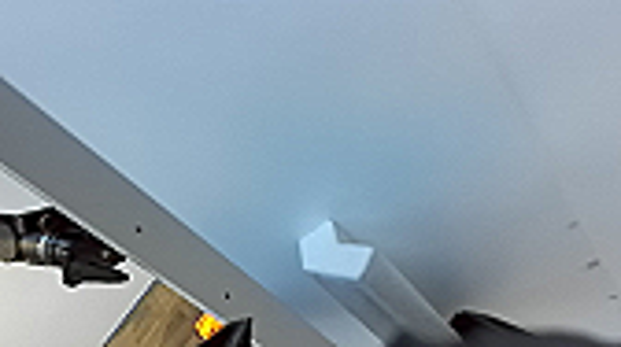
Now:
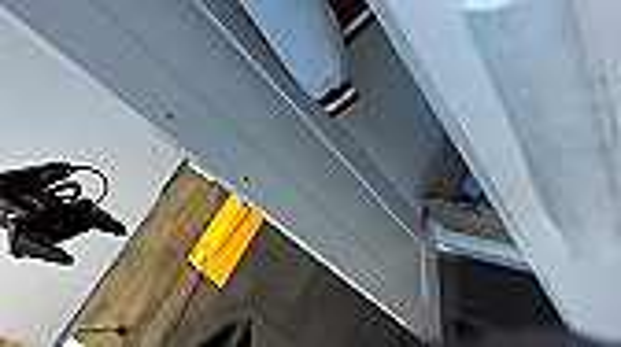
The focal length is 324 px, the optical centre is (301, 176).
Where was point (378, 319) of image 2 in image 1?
out of view
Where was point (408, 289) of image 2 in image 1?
out of view
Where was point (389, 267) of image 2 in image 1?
out of view
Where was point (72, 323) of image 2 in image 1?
out of view
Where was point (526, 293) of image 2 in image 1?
out of view
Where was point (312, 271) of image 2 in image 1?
out of view
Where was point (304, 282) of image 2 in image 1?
out of view
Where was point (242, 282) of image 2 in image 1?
out of view
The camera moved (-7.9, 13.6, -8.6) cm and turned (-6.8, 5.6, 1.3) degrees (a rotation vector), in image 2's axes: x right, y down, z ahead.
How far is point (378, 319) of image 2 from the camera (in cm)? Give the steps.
Same point in image 1: out of view, so can't triangulate
Depth by eye ≈ 121.2 cm
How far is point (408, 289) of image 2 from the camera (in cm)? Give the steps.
Same point in image 1: out of view, so can't triangulate
Depth by eye ≈ 94.8 cm
